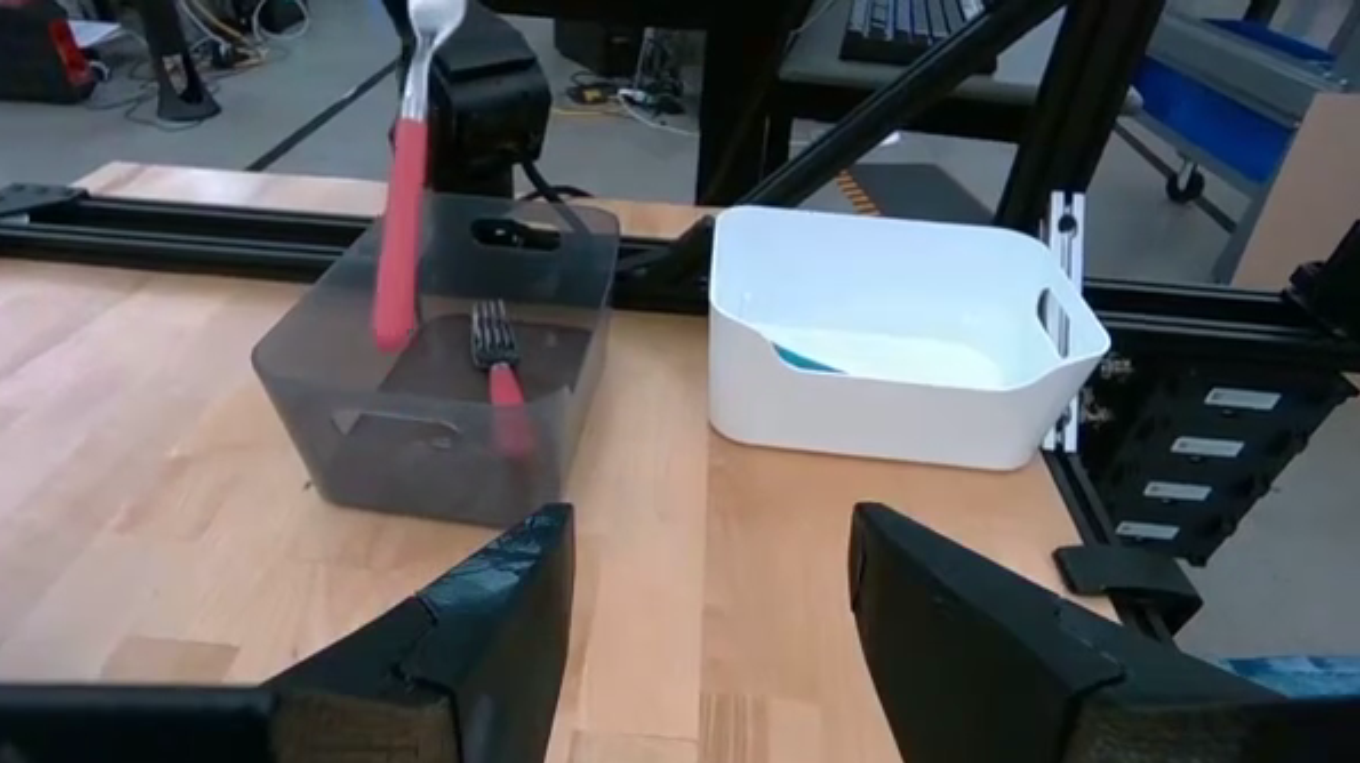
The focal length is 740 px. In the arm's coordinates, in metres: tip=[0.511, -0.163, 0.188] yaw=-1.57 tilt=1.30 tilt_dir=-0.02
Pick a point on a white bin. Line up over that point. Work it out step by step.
White bin: pixel (885, 352)
Going straight down, the gripper lands: below the image
Error right in the image ≈ 0.158 m
Error up in the image ≈ 0.333 m
Image right, in the arm's axes = (cos(yaw), sin(yaw)) = (cos(-1.57), sin(-1.57)) = (0.001, -1.000)
Image up, in the arm's axes = (-sin(yaw), cos(yaw)) = (1.000, 0.001)
Move = error right × image right + error up × image up = 0.158 × (0.001, -1.000) + 0.333 × (1.000, 0.001) = (0.333, -0.158) m
Target = tip + move = (0.511, -0.163) + (0.333, -0.158) = (0.844, -0.321) m
Distance to move = √(0.333² + (-0.158)²) = 0.369 m
Lined up before moving (within 0.02 m)? 0.369 ≥ 0.02, so no
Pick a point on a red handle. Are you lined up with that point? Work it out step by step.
Red handle: pixel (401, 225)
Going straight down, the gripper lands: below the image
Error right in the image ≈ -0.114 m
Error up in the image ≈ 0.243 m
Image right, in the arm's axes = (cos(yaw), sin(yaw)) = (cos(-1.57), sin(-1.57)) = (0.001, -1.000)
Image up, in the arm's axes = (-sin(yaw), cos(yaw)) = (1.000, 0.001)
Move = error right × image right + error up × image up = -0.114 × (0.001, -1.000) + 0.243 × (1.000, 0.001) = (0.243, 0.114) m
Target = tip + move = (0.511, -0.163) + (0.243, 0.114) = (0.754, -0.049) m
Distance to move = √(0.243² + 0.114²) = 0.268 m
Lined up (within 0.02 m)? 0.268 ≥ 0.02, so no
